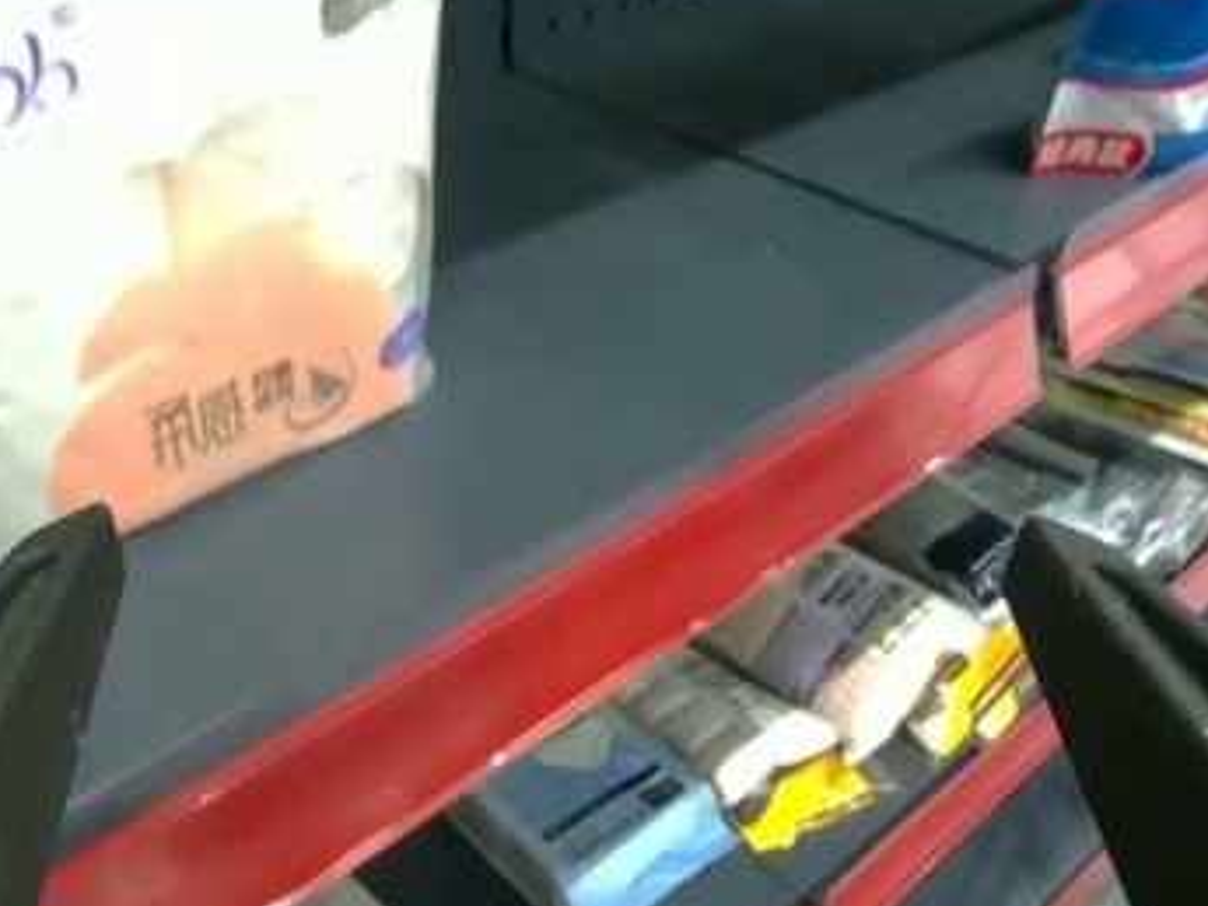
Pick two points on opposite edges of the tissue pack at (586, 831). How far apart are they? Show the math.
True span ≈ 12.8 cm
Opposite edges: (517, 887), (675, 761)
Span in pixels = √((675 − 517)² + (887 − 761)²) = 202 px
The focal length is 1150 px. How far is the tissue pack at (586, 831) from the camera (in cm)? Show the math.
Depth = focal length × true span ÷ span in pixels = 1150 × 12.8 ÷ 202 = 72.9 cm
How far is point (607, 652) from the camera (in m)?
0.33
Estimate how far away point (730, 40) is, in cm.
63.3
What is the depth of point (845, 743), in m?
0.77
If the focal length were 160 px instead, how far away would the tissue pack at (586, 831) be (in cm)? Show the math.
Depth = focal length × true span ÷ span in pixels = 160 × 12.8 ÷ 202 = 10.1 cm
